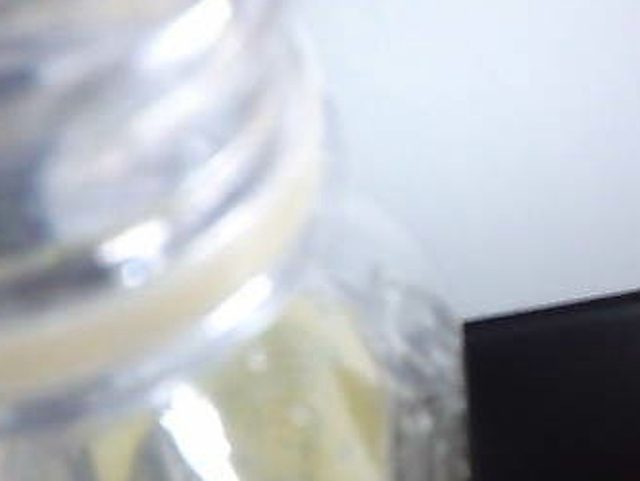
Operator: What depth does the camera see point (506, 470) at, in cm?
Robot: 20.7 centimetres.
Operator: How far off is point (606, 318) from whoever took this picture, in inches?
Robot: 8.3 inches.
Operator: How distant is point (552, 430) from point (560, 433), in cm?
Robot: 0.2 centimetres.
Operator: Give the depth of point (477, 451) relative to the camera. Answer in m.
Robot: 0.210 metres.
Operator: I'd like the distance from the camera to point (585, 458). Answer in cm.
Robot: 20.4 centimetres.
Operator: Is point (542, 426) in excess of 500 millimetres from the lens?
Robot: No.
